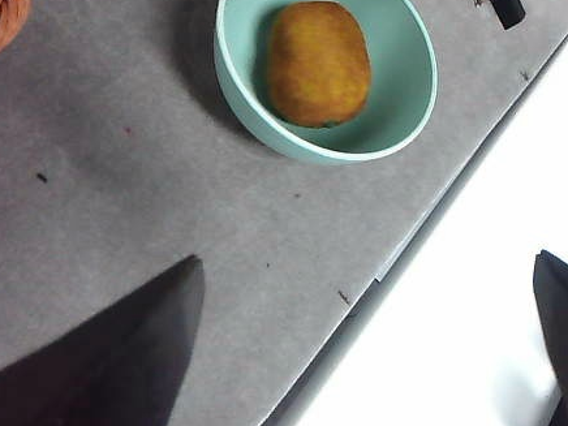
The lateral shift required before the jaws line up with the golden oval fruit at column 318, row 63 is three centimetres left.
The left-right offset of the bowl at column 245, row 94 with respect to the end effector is six centimetres left.
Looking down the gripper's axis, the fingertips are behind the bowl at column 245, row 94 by fifteen centimetres.
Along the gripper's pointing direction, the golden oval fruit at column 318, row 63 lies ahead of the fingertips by nineteen centimetres.
